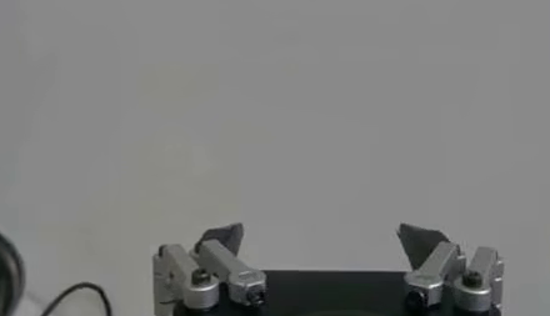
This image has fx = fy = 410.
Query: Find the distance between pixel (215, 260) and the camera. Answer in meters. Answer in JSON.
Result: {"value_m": 0.165}
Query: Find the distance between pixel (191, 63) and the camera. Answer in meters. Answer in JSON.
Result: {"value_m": 0.457}
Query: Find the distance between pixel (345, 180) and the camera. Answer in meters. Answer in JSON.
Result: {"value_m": 0.385}
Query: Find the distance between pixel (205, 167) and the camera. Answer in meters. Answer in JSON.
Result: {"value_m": 0.464}
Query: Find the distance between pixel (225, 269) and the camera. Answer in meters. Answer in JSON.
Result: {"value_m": 0.158}
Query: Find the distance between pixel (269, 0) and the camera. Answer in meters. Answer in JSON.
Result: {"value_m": 0.404}
